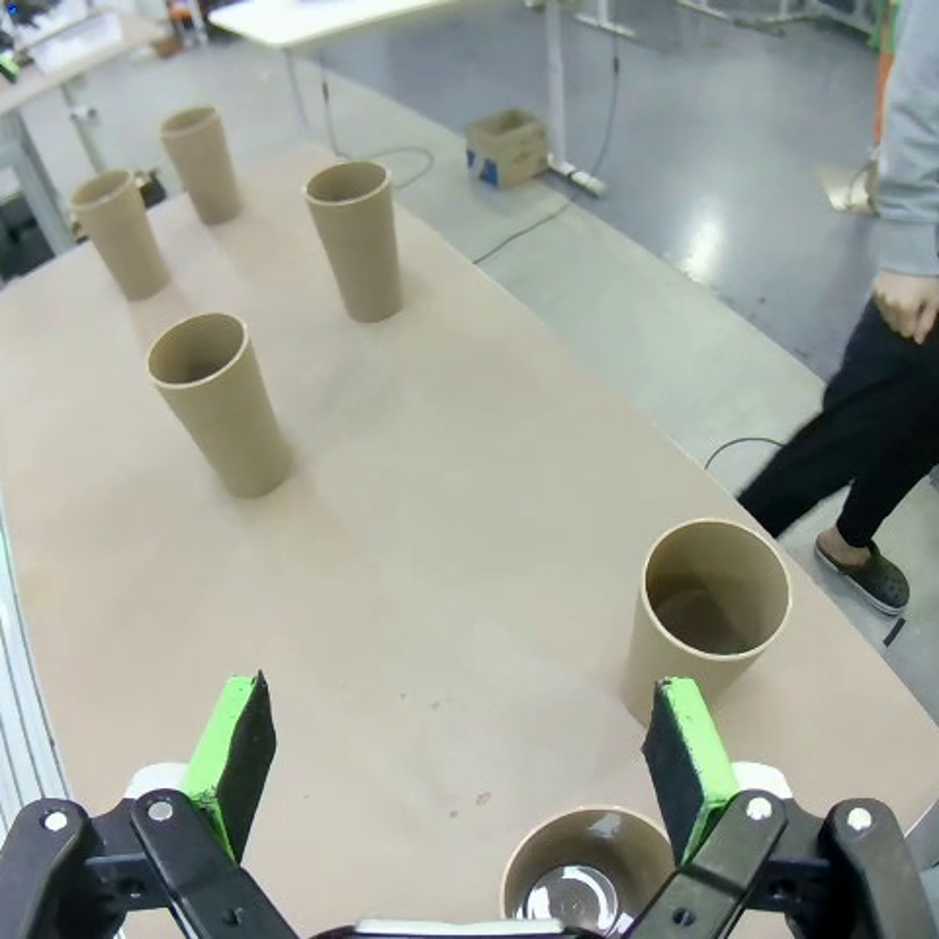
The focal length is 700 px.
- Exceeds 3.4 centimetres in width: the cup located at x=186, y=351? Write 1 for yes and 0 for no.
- 1
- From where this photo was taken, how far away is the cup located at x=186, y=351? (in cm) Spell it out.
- Fifty-seven centimetres.
